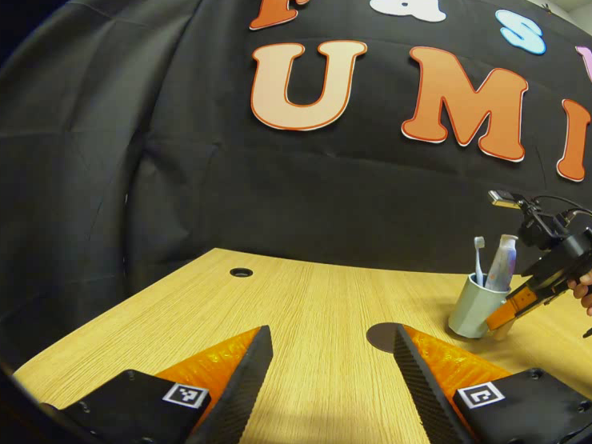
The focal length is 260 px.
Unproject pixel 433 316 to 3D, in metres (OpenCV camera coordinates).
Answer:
(0.283, 0.231, 0.452)

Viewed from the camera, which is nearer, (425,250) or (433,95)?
(433,95)

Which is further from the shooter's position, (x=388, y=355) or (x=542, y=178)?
(x=542, y=178)

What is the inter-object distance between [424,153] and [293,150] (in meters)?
0.363

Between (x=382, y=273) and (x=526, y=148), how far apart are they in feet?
2.115

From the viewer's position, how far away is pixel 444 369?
3.27 inches

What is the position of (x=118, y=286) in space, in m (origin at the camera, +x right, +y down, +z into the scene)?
(-0.499, 0.197, 0.564)

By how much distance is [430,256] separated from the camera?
0.691 meters

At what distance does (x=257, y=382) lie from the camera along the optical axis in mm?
109

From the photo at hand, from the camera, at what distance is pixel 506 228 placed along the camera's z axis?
1.993ft

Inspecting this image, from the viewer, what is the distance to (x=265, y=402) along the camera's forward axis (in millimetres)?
241

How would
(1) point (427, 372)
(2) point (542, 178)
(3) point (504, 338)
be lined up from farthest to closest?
(2) point (542, 178), (3) point (504, 338), (1) point (427, 372)

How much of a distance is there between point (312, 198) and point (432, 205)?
34.3 centimetres

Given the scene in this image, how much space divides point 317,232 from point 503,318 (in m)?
0.549

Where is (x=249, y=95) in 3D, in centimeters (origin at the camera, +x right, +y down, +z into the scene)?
(-15.2, -42.2, 66.9)

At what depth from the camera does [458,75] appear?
1.648 feet

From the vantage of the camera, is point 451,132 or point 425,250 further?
point 425,250

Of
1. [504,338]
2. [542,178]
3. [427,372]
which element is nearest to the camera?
[427,372]

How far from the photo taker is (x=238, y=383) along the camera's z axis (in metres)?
0.086

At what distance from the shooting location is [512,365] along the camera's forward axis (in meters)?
0.243

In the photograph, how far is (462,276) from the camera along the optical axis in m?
0.670

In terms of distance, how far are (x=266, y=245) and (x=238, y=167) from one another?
27.8 centimetres

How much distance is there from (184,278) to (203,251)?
24.3 cm
